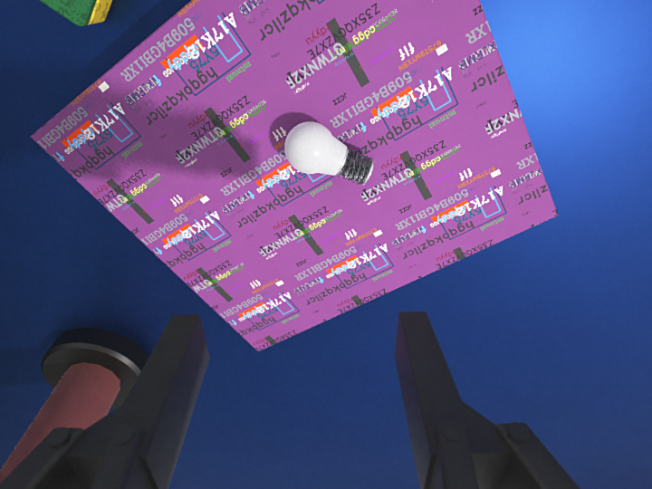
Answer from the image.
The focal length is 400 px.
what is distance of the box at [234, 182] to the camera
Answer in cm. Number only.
24.3
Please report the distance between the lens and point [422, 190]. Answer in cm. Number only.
24.5
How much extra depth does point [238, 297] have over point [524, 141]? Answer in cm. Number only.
6.7
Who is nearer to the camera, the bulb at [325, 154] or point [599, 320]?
bulb at [325, 154]
